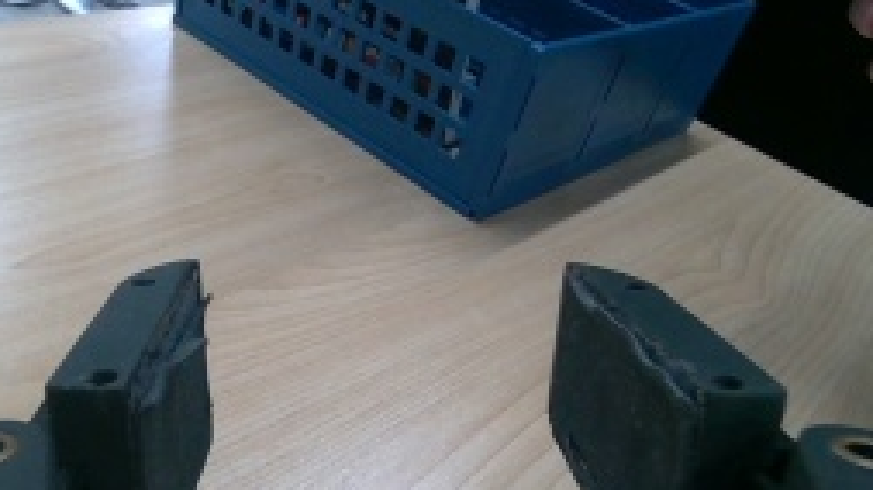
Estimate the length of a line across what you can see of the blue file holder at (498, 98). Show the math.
True size ≈ 29.8 cm
Opposite edges: (243, 67), (719, 67)
Size in the image = 719 - 243 = 476 px
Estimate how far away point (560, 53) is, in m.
0.326
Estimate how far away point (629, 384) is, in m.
0.087
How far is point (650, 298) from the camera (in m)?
0.095
